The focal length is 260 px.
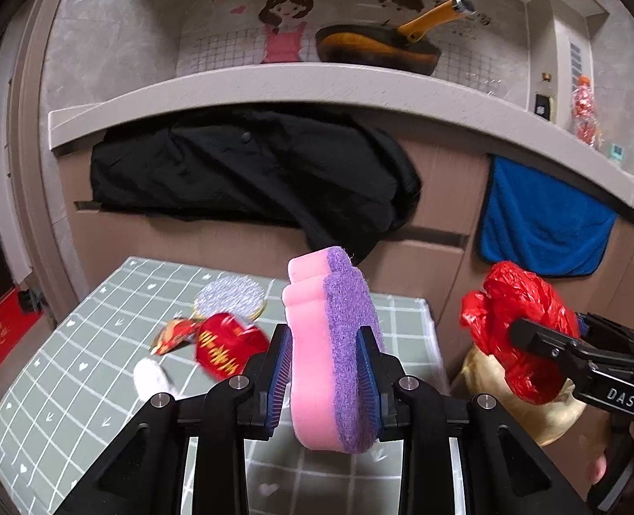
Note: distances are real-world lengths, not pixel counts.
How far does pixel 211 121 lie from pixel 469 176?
0.38m

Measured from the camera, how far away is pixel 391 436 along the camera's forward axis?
0.06 m

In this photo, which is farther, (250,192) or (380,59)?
(380,59)

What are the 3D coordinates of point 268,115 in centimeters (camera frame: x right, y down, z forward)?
(-6.5, -18.8, 30.9)

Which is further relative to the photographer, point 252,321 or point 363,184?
point 252,321

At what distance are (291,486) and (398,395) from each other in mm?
188

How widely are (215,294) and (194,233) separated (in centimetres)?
12.4

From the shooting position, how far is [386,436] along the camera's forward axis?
6.3 centimetres

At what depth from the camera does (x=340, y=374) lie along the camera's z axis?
0.10 m

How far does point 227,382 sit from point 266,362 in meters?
0.02

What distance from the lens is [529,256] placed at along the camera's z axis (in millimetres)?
338

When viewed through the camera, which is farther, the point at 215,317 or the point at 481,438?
the point at 215,317

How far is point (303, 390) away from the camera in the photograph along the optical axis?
0.342 feet

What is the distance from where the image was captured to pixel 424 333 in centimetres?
34.4

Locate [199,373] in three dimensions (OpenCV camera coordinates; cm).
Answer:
(-13.8, 13.5, 26.6)

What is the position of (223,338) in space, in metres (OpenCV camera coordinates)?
(-0.102, 0.088, 0.264)

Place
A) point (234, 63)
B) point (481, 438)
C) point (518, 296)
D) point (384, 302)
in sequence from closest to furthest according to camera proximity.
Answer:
point (481, 438), point (518, 296), point (384, 302), point (234, 63)

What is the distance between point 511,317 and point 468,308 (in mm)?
33

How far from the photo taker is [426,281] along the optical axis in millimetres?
407

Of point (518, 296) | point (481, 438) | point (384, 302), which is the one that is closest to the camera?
point (481, 438)

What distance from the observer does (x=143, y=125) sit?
0.35 metres

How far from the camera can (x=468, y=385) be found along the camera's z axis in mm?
315

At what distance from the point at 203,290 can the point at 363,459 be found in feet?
1.10
